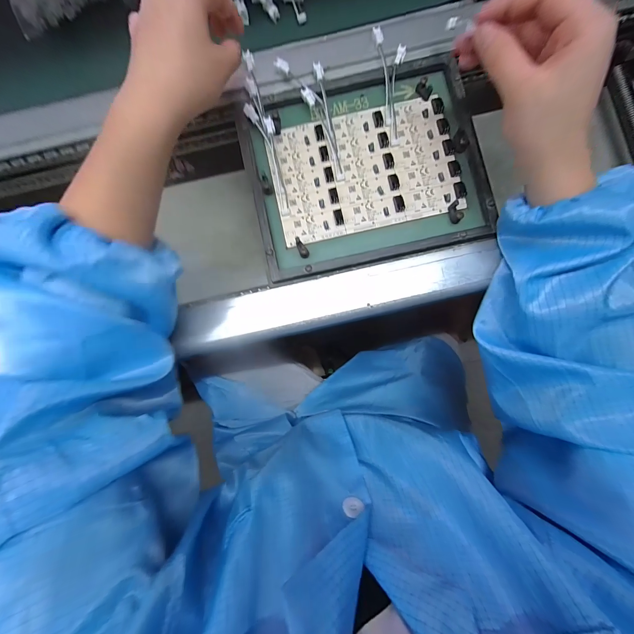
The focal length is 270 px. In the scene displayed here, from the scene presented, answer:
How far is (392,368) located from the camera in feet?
1.666

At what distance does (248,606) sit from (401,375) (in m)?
0.385

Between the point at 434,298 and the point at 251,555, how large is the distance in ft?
0.862

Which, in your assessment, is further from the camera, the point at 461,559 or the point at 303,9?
the point at 303,9

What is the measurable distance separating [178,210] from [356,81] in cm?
26.7

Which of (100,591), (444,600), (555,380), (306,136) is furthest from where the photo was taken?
(306,136)

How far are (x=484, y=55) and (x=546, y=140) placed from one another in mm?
80

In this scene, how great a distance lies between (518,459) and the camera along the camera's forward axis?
28.3 cm

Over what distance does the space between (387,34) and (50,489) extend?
46.6 centimetres

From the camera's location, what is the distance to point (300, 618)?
0.157 m

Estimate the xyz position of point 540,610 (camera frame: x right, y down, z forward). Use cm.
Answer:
(13.9, 18.2, 16.9)

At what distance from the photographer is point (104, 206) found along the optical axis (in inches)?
7.37

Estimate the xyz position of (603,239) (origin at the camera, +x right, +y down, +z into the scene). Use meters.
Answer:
(0.203, -0.055, 0.192)

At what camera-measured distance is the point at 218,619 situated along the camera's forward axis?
162mm

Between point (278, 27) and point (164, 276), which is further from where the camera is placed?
point (278, 27)

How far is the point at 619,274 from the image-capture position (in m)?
0.208

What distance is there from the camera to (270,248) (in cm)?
28.0

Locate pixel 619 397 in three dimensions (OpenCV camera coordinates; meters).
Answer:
(0.242, 0.065, 0.218)

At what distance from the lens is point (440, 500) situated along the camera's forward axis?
248 millimetres

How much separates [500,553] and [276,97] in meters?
0.448

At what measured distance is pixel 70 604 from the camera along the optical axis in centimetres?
13.6

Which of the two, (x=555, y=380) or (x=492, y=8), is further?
(x=555, y=380)

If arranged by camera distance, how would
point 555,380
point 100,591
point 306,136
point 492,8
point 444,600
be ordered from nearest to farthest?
point 100,591, point 444,600, point 492,8, point 555,380, point 306,136
